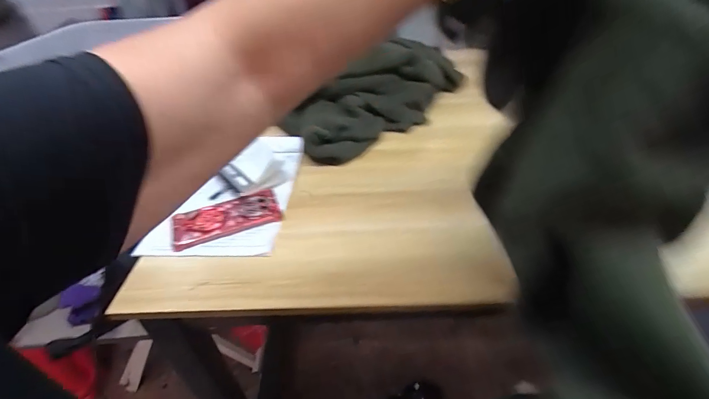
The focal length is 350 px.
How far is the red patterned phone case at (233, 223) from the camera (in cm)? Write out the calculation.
Opposite edges: (172, 235), (278, 202)
Real size ≈ 17.9 cm
Size in pixels = √((278 - 172)² + (235 - 202)²) = 111 px
Depth = focal length · real size / size in pixels = 350 · 17.9 / 111 = 56.4 cm
